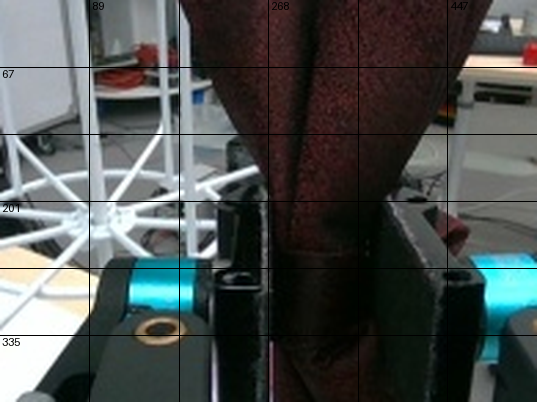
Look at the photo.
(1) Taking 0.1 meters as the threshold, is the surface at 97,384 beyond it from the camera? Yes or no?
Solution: No.
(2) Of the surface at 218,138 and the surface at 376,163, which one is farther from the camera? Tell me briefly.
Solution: Probably the surface at 218,138.
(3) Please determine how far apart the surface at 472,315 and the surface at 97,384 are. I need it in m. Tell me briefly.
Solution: It's about 0.047 meters.
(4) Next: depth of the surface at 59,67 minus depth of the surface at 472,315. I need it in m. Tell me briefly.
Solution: The gap is 2.423 meters.
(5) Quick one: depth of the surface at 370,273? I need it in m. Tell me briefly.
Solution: About 0.108 meters.
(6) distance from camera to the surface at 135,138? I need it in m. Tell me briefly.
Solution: It's 2.672 meters away.
